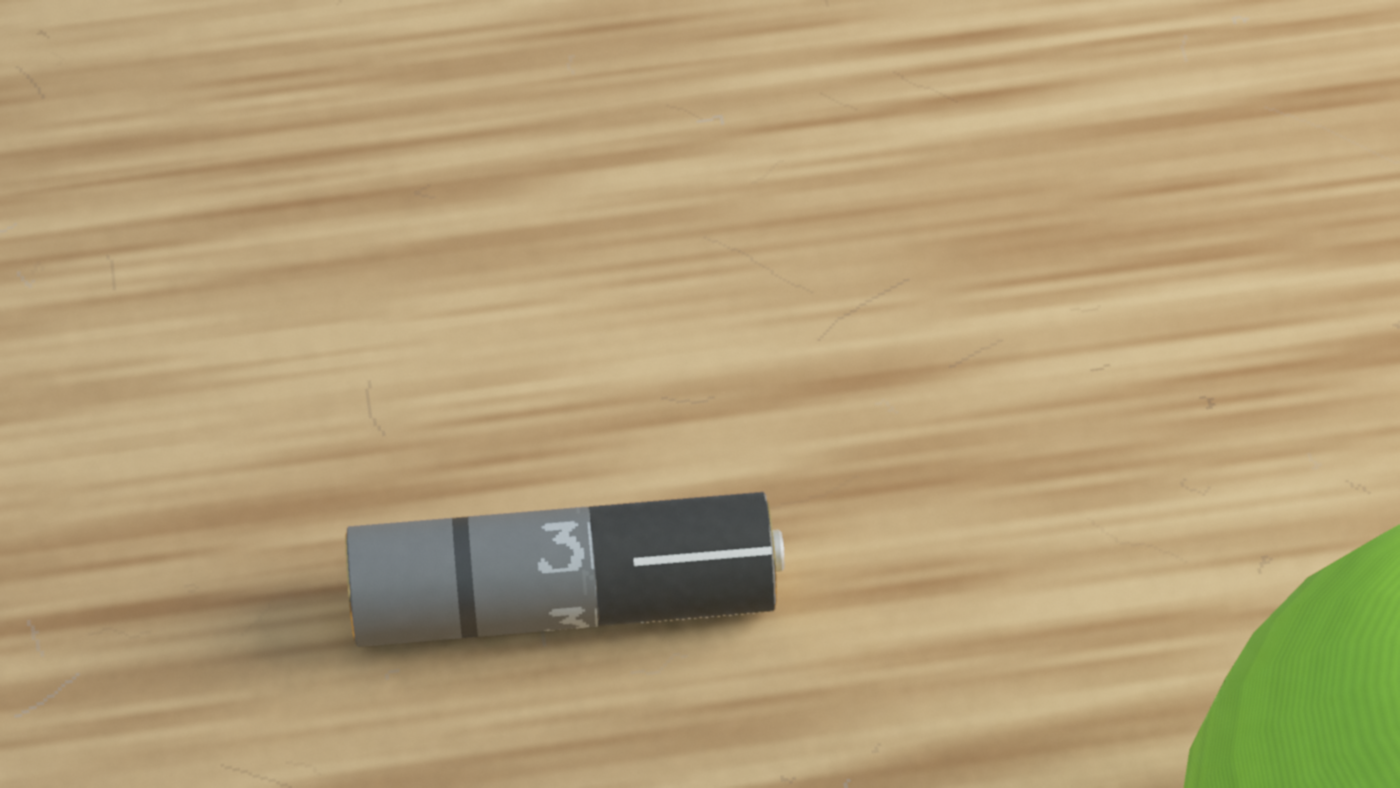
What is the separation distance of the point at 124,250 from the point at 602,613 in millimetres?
90

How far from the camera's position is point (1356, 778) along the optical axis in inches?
16.83

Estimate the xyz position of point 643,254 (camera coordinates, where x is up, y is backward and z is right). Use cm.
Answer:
(1.8, -56.1, -0.7)

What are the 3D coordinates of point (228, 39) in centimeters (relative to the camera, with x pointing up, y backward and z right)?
(4.7, -58.7, -6.3)

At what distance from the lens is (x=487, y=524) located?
51.5cm

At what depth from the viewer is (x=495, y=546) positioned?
1.683 feet

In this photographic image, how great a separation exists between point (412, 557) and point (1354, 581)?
0.120m

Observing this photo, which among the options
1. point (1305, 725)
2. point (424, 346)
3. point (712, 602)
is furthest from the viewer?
point (424, 346)

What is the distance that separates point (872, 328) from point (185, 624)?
3.72 inches

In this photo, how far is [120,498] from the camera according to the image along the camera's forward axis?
537 millimetres

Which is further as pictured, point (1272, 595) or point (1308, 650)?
point (1272, 595)

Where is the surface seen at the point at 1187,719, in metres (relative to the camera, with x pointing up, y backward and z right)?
(-0.038, -0.513, 0.057)

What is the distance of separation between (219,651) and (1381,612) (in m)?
0.151

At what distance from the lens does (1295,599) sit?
45.4cm

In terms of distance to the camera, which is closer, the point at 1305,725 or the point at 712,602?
the point at 1305,725

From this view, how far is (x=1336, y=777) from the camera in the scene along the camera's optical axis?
42.9 centimetres

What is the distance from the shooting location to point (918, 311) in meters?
0.554

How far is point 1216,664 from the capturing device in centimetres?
51.8

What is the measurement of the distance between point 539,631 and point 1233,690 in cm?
10.1

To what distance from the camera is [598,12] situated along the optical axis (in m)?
0.589

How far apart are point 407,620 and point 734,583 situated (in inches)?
1.51

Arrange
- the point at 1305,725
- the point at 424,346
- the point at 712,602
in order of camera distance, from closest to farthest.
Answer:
1. the point at 1305,725
2. the point at 712,602
3. the point at 424,346
